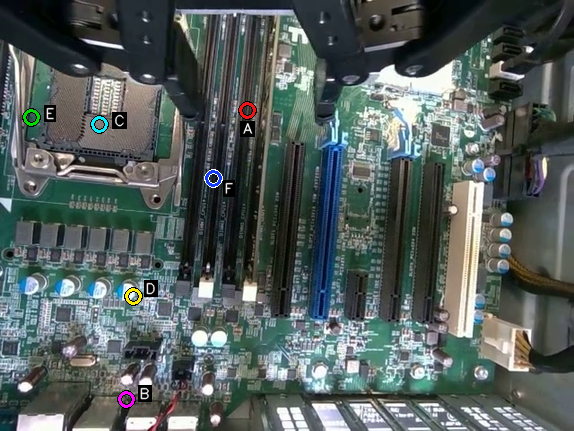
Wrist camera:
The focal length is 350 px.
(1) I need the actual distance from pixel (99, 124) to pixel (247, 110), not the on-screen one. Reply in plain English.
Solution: Just about 7.3cm.
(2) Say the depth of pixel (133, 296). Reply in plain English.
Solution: The depth is 16.6cm.
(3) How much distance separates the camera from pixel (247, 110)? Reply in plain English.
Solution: It's about 18.3cm away.
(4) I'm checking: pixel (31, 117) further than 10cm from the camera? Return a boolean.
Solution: true
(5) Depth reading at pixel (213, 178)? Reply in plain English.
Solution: Pixel (213, 178) sits about 17.7cm away.
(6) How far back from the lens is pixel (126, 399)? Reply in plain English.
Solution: It's 16.9cm away.
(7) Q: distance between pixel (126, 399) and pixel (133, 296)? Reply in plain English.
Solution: 5.1cm or so.
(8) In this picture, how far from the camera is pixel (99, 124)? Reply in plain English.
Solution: About 16.9cm from the camera.
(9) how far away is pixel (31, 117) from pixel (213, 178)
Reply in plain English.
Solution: I'd say 8.9cm.
